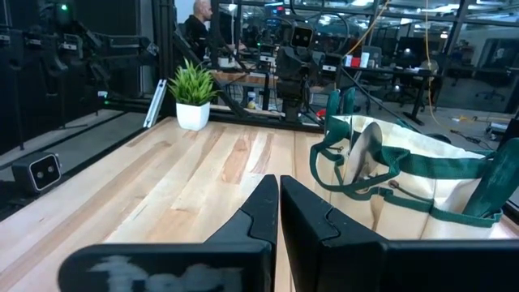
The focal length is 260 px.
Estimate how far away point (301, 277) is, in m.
0.08
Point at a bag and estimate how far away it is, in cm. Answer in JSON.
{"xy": [406, 202], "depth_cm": 24.9}
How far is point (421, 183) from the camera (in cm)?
24.0
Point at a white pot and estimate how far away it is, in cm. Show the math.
Location: (191, 114)
Edges: (177, 117), (208, 116)
Size in pixels = sqrt((208 - 177)^2 + (117 - 116)^2) = 31 px
Real size: about 8.0 cm
Distance = focal length * real size / size in pixels = 260 * 8.0 / 31 = 67.1 cm
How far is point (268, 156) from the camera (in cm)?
57.2
